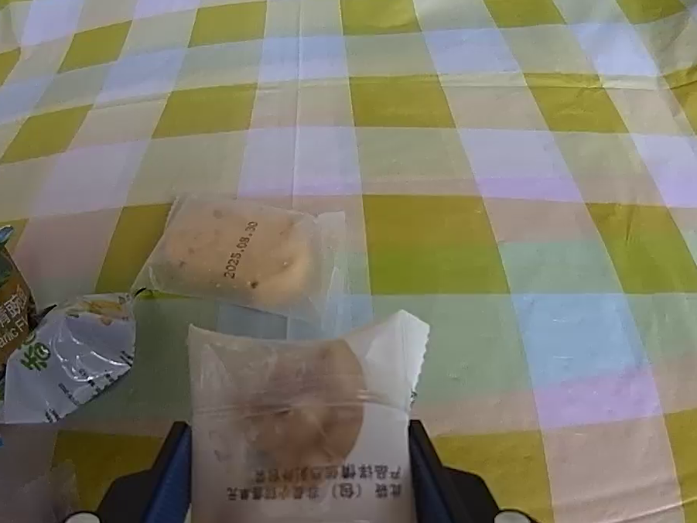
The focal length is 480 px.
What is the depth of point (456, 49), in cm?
26.9
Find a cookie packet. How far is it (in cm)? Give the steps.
Position in the image: (298, 426)
Edges: (192, 433), (407, 432)
Size in pixels = √((407 - 192)² + (433 - 432)²) = 215 px
Real size ≈ 5.0 cm
Distance from the camera = focal length · real size / size in pixels = 480 · 5.0 / 215 = 11.2 cm
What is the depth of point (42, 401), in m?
0.13
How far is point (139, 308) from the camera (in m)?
0.18
